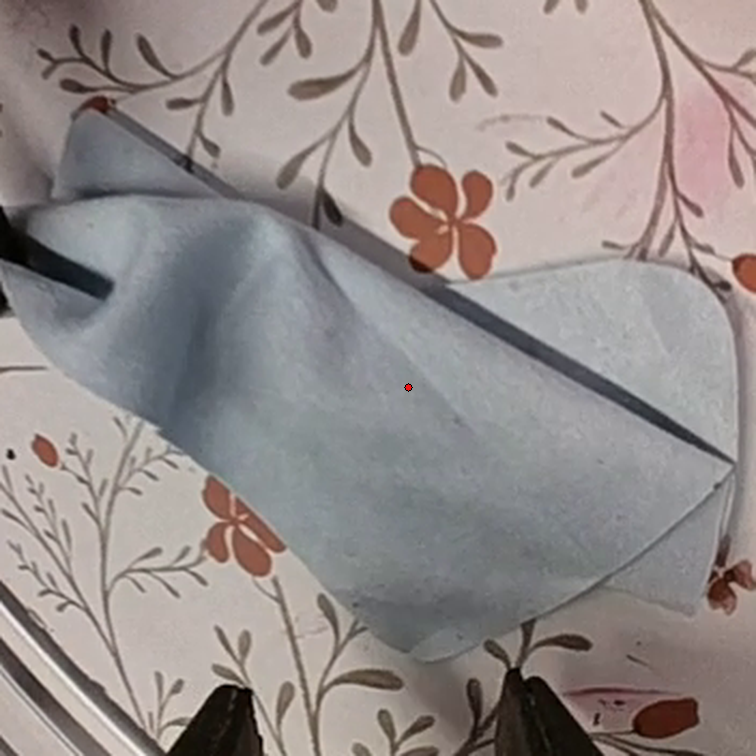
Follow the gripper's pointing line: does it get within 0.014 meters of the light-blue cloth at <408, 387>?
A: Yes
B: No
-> B
